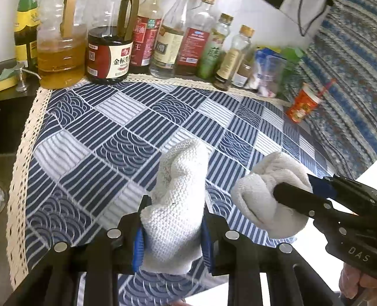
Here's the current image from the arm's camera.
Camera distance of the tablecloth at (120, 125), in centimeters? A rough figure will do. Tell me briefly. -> From the viewpoint of this photo, the tablecloth at (120, 125) is 29 centimeters away.
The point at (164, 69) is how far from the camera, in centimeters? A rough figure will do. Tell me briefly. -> The distance from the camera to the point at (164, 69) is 40 centimeters.
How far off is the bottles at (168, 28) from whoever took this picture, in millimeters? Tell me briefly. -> From the lens, the bottles at (168, 28) is about 320 millimeters away.
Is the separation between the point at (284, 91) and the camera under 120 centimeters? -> Yep
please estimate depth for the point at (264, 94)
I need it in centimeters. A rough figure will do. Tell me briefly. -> The depth of the point at (264, 94) is 57 centimeters.
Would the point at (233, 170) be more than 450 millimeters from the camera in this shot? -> Nope
